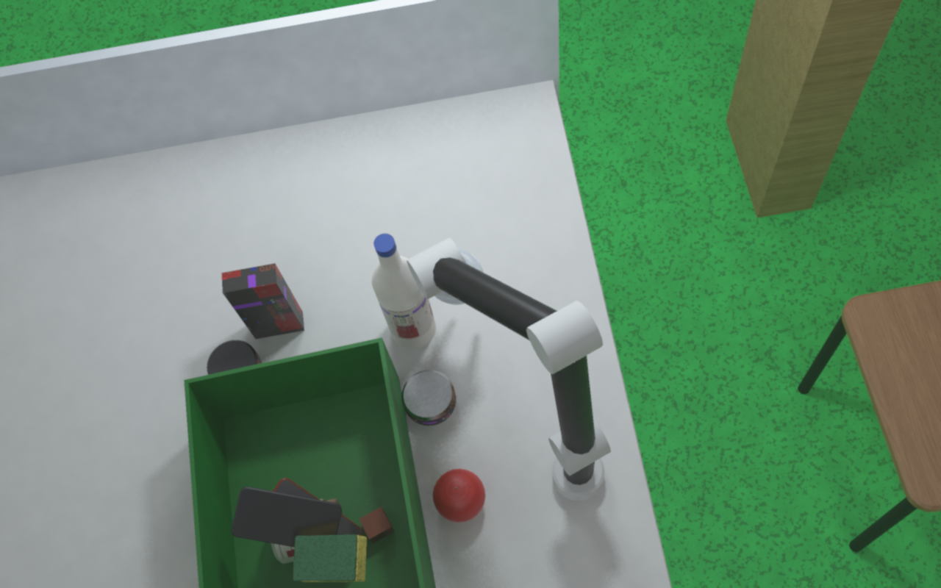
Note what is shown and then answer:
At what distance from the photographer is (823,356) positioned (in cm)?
218.2

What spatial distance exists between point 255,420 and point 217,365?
110 millimetres

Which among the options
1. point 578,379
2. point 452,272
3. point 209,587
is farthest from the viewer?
point 209,587

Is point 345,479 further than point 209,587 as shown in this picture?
Yes

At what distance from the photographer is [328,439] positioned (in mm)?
1592

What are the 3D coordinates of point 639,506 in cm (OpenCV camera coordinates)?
(25.5, 32.1, 150.7)

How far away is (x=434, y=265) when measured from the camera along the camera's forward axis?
1313mm

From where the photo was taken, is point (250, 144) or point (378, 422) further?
point (250, 144)

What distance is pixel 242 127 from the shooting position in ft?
6.072

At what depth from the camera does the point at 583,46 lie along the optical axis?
2897 millimetres

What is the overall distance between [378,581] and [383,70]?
0.872 meters

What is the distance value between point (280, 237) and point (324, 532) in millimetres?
578

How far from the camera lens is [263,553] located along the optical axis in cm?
152.2

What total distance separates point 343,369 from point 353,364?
0.069 ft

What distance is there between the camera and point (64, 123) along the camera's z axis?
69.47 inches

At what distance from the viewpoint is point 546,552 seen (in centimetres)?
148.9

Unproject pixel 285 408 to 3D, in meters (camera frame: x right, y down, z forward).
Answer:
(-0.301, 0.186, 1.621)
